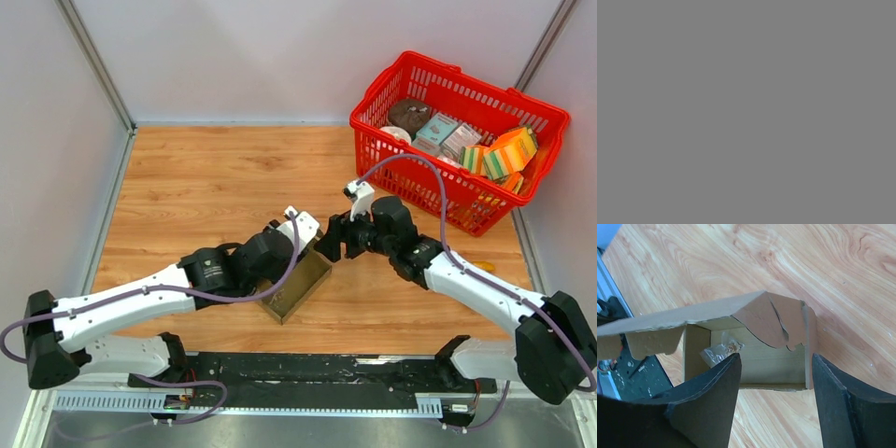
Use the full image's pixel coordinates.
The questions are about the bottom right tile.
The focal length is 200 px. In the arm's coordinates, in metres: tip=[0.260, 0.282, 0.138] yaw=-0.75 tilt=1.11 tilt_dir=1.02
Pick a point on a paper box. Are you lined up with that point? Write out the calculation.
Paper box: pixel (767, 319)
Spot straight below the gripper: (809, 365)
Gap right in the image ~ 0.009 m, after correcting for the viewing angle (in raw pixels, the point is left of the landing spot)
Gap up in the image ~ 0.024 m
Image right, in the arm's axes = (cos(yaw), sin(yaw)) = (cos(-0.75), sin(-0.75)) = (0.732, -0.682)
Image up, in the arm's axes = (-sin(yaw), cos(yaw)) = (0.682, 0.732)
Move = gap right * image right + gap up * image up = 0.009 * (0.732, -0.682) + 0.024 * (0.682, 0.732) = (0.023, 0.011) m
Target = tip + move = (0.260, 0.282) + (0.023, 0.011) = (0.283, 0.293) m
Distance to move = sqrt(0.023**2 + 0.011**2) = 0.025 m
Lined up (within 0.02 m)? 0.025 >= 0.02, so no
